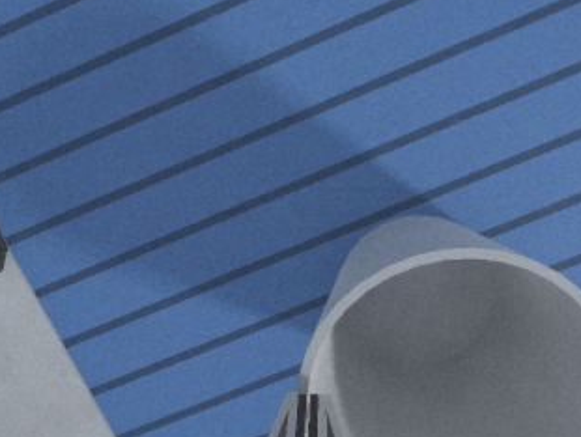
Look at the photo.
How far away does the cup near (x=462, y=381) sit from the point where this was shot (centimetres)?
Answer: About 24.5 cm.
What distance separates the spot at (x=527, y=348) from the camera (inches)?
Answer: About 8.8 in.
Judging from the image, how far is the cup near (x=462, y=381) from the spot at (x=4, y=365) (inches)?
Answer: About 7.3 in.
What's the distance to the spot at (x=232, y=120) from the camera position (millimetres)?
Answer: About 240 mm.
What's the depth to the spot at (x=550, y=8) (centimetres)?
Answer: About 22.3 cm.
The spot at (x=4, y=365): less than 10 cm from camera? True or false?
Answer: False.
